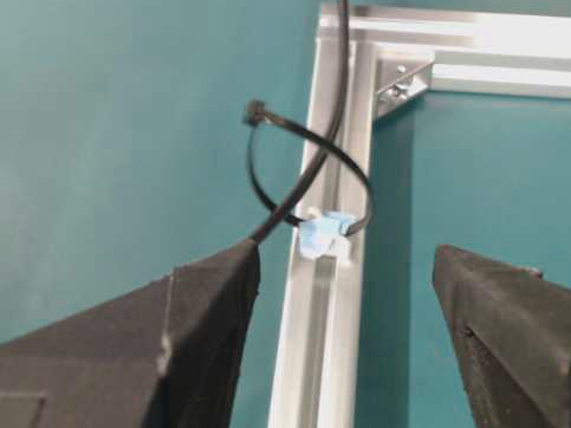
the surface at (552, 345) distance from viewpoint - 8.4 centimeters
the surface at (208, 237) camera depth - 35.7 centimeters
range to the surface at (540, 153) - 37.3 centimeters
